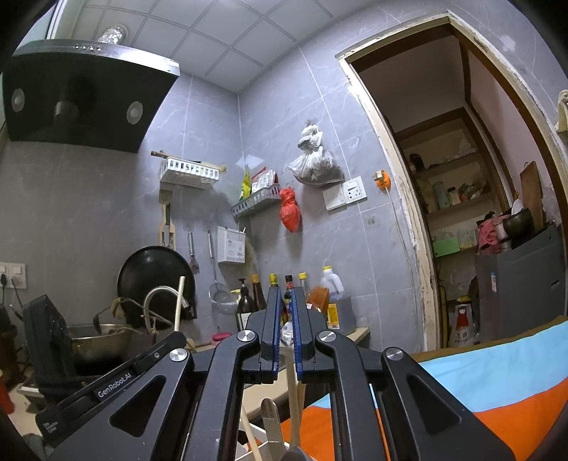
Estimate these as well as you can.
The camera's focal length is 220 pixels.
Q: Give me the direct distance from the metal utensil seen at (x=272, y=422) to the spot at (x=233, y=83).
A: Approx. 170.8cm
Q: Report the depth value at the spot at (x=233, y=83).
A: Approx. 125.4cm
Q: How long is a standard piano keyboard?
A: A standard 88-key piano keyboard is about 1.2 metres long.
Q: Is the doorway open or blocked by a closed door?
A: It is open.
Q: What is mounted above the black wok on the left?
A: A black range hood is mounted above the wok.
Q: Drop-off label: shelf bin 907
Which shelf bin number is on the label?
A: The label says shelf bin 907.
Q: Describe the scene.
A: This is a kitchen with grey tiled walls, where pans, utensils and small racks hang near a row of bottles. A doorway on the right leads to an area with wooden shelves and a grey appliance. Black gripper parts fill much of the foreground.
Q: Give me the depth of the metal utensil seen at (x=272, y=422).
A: Approx. 10.9cm
